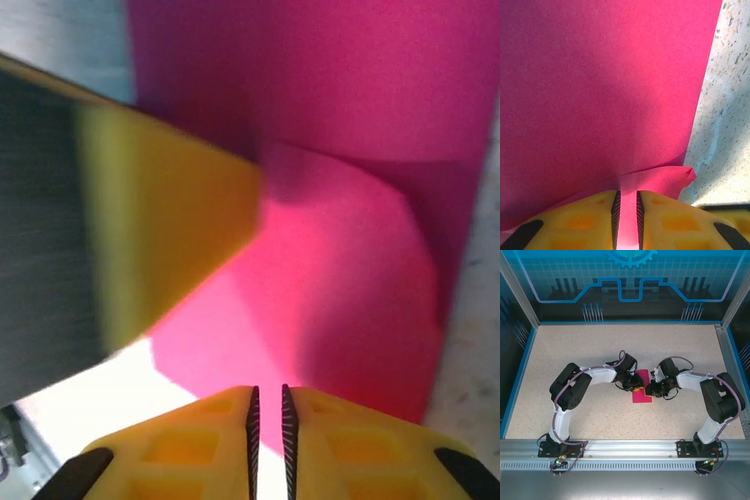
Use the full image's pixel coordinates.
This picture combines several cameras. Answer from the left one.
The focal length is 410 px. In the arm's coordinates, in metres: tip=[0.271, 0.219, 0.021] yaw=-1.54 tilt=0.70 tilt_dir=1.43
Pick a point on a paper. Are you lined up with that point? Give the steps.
Paper: at (368, 104)
Spot straight below the gripper: (307, 375)
Error right in the picture: about 0.013 m
Error up in the picture: about 0.065 m
Picture right, in the arm's axes = (cos(yaw), sin(yaw)) = (cos(-1.54), sin(-1.54)) = (0.031, -1.000)
Picture up, in the arm's axes = (-sin(yaw), cos(yaw)) = (1.000, 0.031)
Move = error right * picture right + error up * picture up = 0.013 * (0.031, -1.000) + 0.065 * (1.000, 0.031) = (0.065, -0.011) m
New position = tip + move = (0.271, 0.219) + (0.065, -0.011) = (0.336, 0.208) m
Distance to move = sqrt(0.065^2 + (-0.011)^2) = 0.066 m
Lined up (within 0.02 m)? 0.066 >= 0.02, so no
